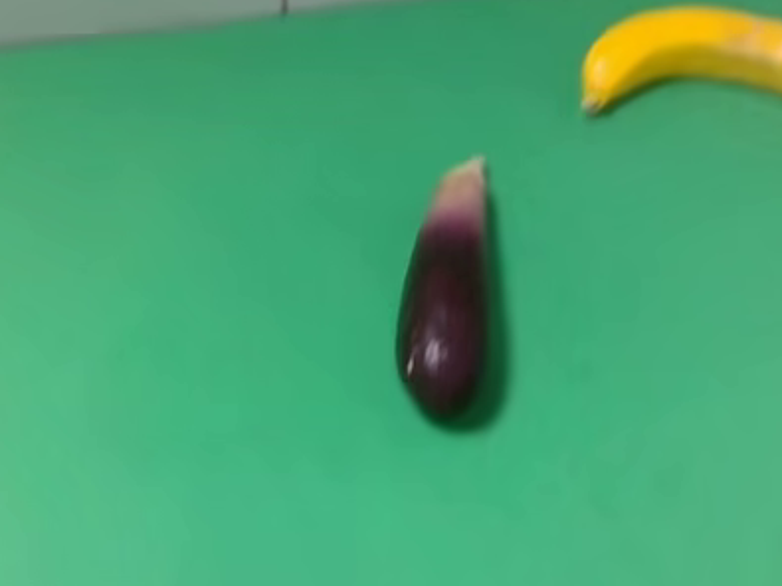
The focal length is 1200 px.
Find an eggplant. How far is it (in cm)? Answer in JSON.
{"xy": [446, 293], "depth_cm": 55.0}
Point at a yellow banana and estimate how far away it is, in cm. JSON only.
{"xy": [749, 58], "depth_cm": 67.9}
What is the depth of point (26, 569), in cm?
50.8
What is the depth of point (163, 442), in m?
0.55
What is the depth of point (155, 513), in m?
0.52
